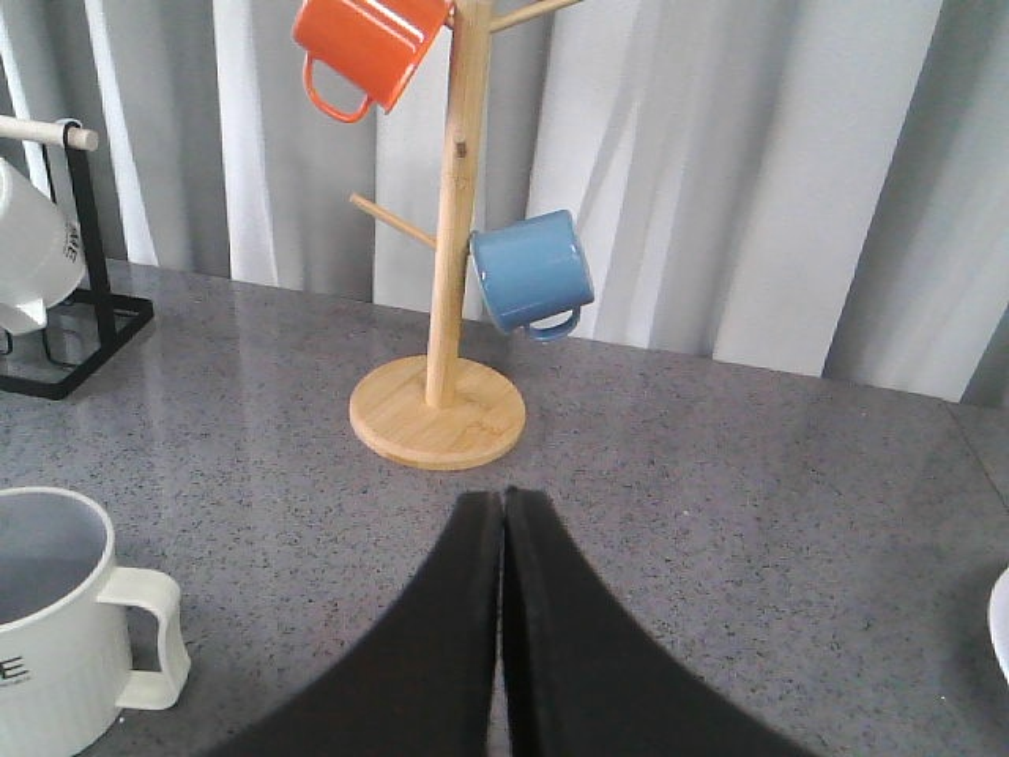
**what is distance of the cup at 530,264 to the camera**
19.3 inches

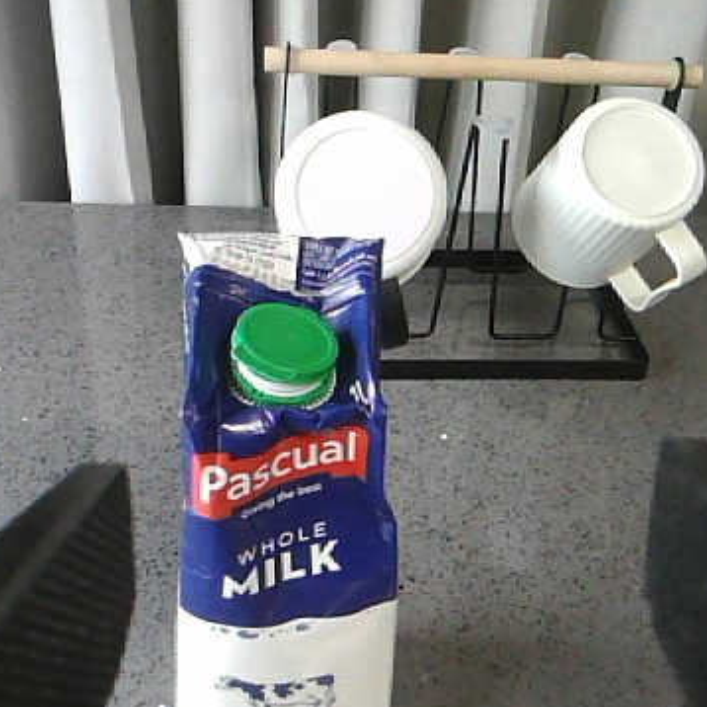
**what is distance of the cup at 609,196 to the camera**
19.3 inches

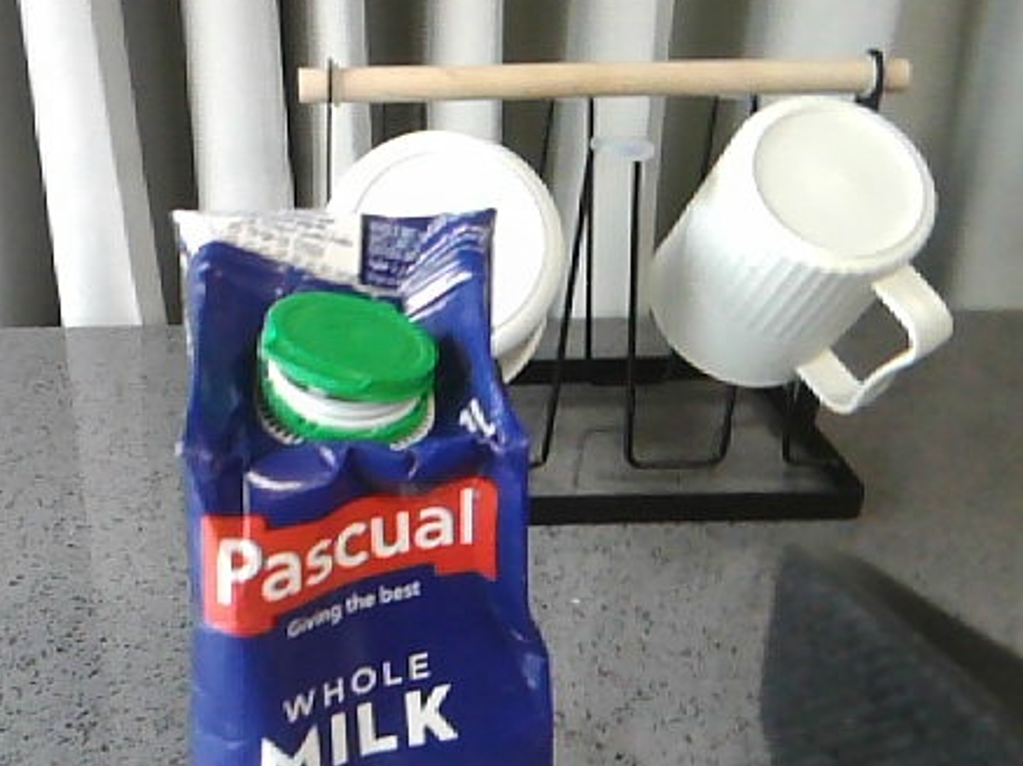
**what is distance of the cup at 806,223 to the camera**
16.0 inches

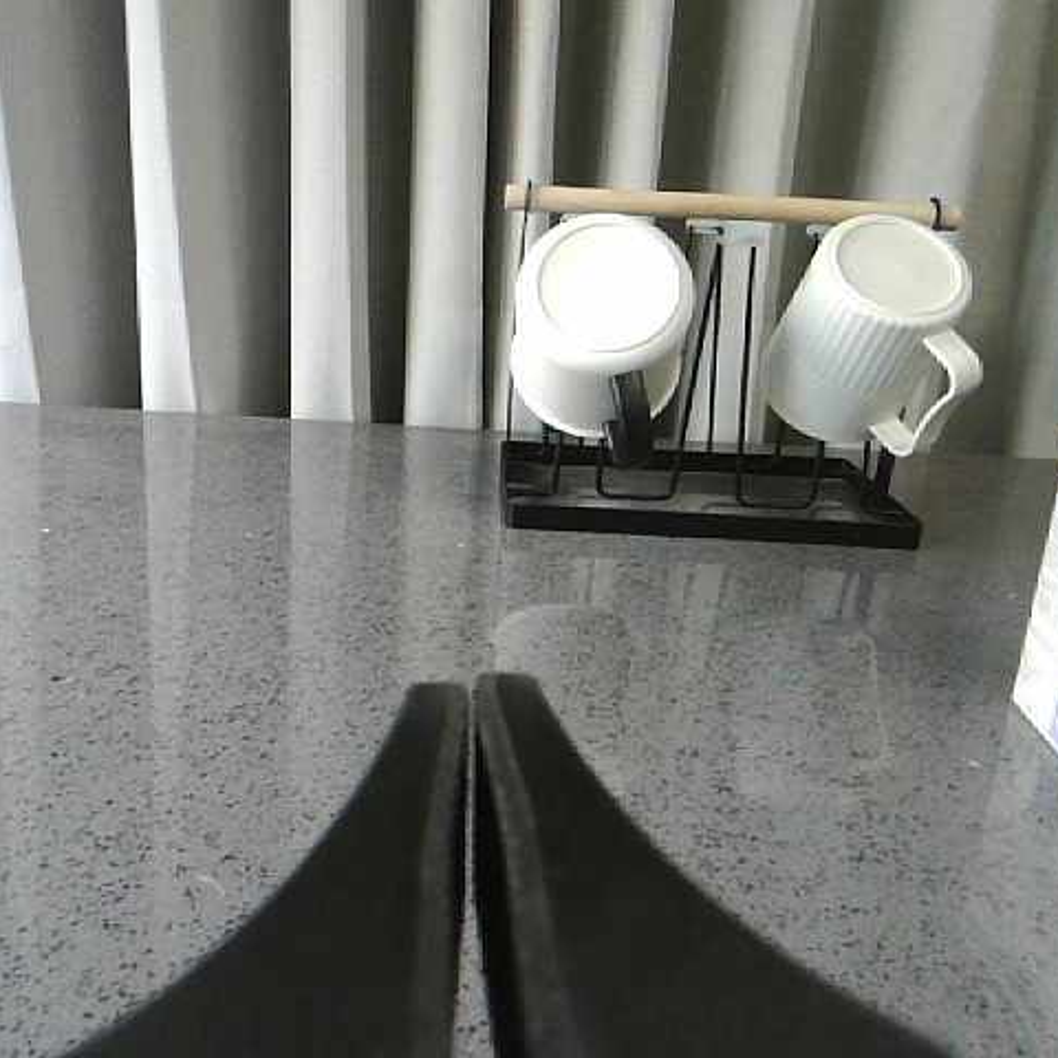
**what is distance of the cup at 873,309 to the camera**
20.2 inches

